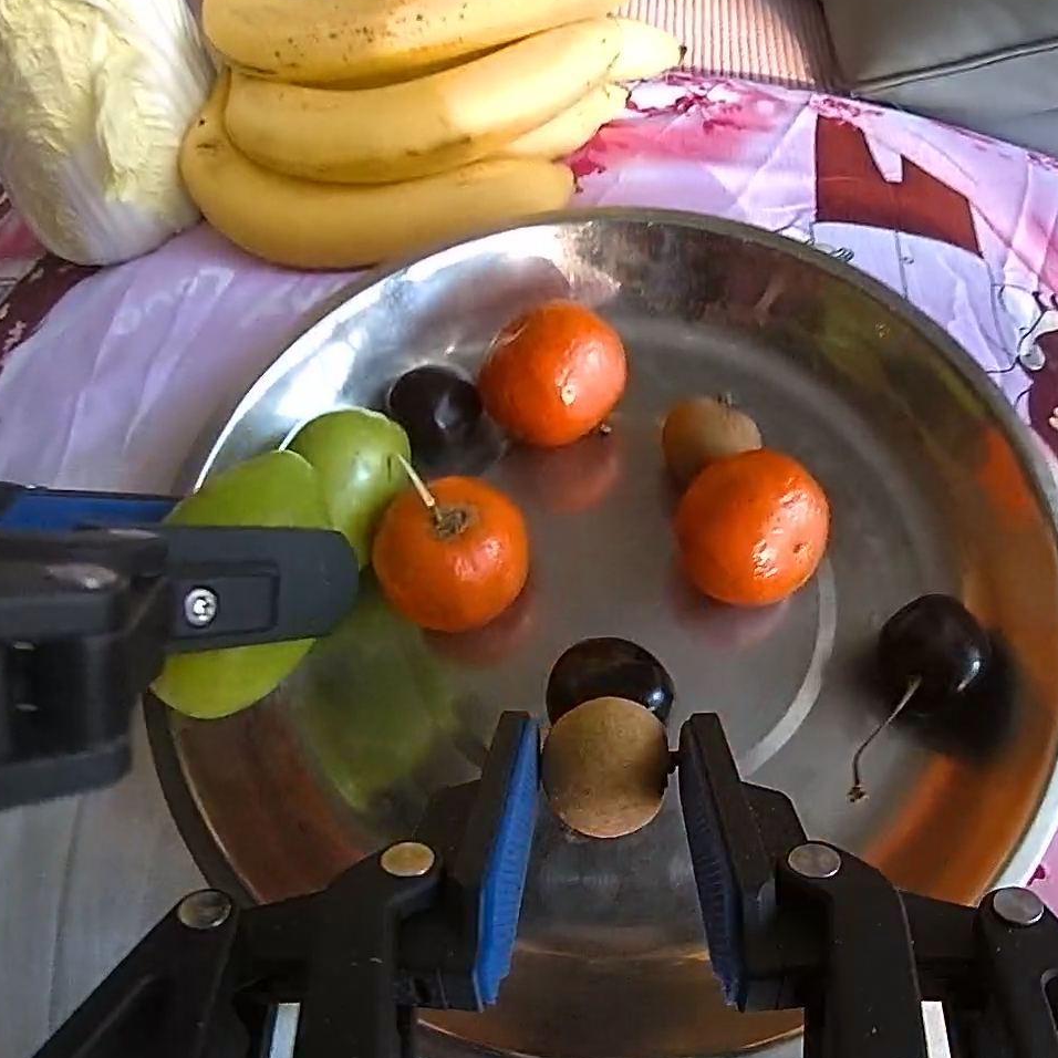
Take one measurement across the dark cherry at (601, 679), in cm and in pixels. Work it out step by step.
True size ≈ 2.6 cm
Opposite edges: (548, 680), (670, 679)
Apparent size = √((670 - 548)² + (680 - 679)²) = 122 px
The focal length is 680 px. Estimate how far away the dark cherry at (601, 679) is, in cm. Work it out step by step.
Distance = focal length · true size / apparent size = 680 · 2.6 / 122 = 14.5 cm
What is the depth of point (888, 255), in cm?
23.6
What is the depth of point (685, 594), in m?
0.172
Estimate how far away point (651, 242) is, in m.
0.195
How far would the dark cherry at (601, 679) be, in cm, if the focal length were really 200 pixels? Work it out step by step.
Distance = focal length · true size / apparent size = 200 · 2.6 / 122 = 4.3 cm
